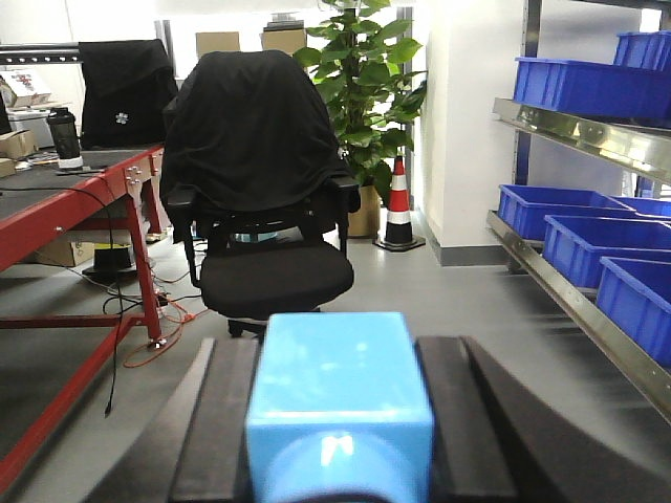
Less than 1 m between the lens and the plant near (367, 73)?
No

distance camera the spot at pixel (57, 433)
It's roughly 1.68 m from the lens.

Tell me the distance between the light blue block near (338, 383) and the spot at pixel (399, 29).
About 2.86 m, straight-line.

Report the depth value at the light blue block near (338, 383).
Around 0.09 m.

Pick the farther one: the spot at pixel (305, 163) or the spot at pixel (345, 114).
The spot at pixel (345, 114) lies farther out.

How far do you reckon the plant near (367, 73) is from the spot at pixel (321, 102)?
About 0.87 m, straight-line.

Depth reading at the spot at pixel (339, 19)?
About 2.79 m.

